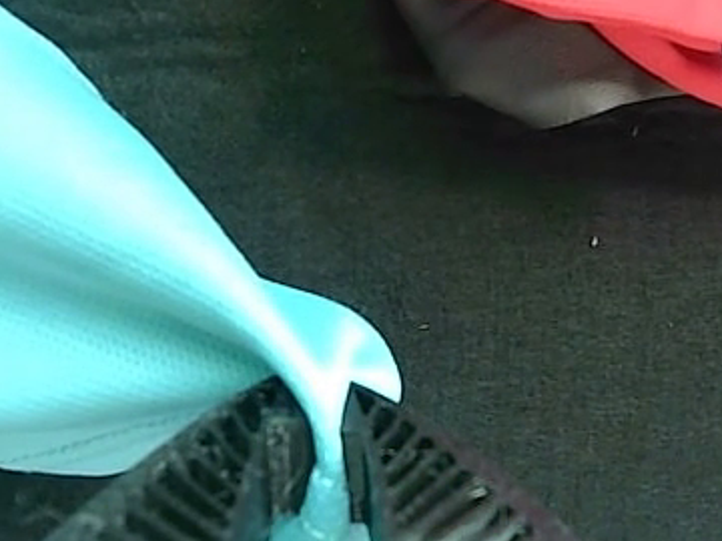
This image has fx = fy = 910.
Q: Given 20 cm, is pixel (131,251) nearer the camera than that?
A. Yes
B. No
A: A
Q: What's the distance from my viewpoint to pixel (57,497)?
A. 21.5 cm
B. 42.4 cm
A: A
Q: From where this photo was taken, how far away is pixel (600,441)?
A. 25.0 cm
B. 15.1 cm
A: A
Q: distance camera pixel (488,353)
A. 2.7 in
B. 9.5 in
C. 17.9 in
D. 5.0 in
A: B
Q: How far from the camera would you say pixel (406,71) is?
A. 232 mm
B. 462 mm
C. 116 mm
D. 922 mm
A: A
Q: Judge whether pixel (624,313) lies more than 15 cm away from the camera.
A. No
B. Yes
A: B
